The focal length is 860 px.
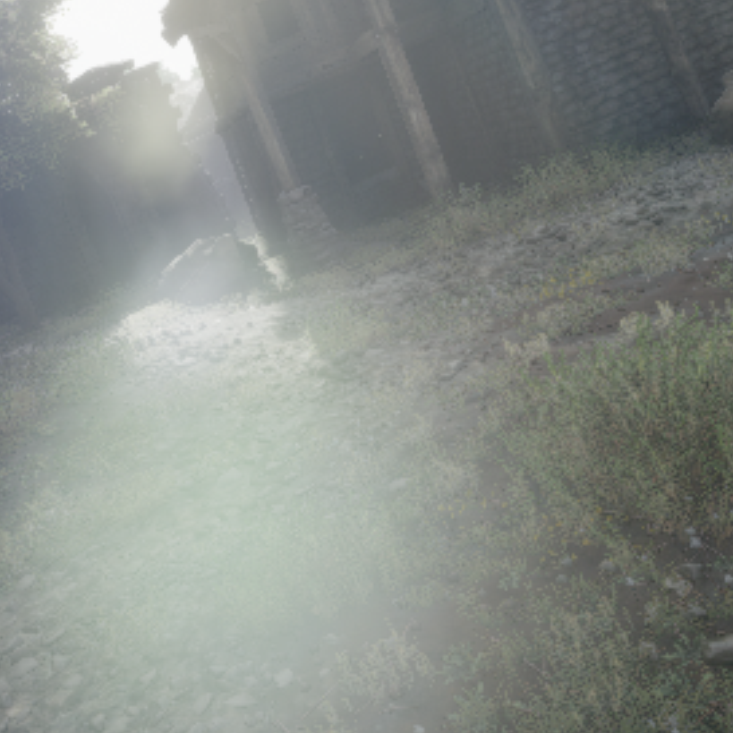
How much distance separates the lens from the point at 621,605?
4.75 metres

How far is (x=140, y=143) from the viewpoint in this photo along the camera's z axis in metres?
24.3

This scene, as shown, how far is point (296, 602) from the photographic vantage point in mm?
5512

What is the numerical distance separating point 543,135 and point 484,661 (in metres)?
13.8

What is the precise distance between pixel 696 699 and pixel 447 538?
2082 millimetres

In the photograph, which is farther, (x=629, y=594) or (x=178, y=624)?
(x=178, y=624)

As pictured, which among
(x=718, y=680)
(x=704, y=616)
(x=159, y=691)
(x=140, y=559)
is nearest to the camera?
(x=718, y=680)

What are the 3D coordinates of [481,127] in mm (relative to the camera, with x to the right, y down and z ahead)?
(2451, -5316, 19261)

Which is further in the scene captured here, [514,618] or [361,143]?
[361,143]

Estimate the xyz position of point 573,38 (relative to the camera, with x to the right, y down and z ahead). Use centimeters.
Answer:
(378, -619, 1649)

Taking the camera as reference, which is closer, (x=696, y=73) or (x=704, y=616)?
(x=704, y=616)

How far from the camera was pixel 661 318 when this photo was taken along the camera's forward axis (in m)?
8.24

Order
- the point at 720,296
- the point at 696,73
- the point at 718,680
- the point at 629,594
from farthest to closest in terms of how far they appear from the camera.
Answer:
1. the point at 696,73
2. the point at 720,296
3. the point at 629,594
4. the point at 718,680

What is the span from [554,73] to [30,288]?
17735 millimetres

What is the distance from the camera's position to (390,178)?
2117cm

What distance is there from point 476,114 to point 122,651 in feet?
51.9

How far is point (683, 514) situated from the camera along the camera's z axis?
17.4 feet

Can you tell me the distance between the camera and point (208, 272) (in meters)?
16.4

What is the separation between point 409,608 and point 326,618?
1.70 feet

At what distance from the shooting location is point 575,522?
5216 millimetres

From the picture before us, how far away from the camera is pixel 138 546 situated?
7.28m

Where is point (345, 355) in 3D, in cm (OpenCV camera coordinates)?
(-31, -17, 1030)

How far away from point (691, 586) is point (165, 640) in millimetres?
2994
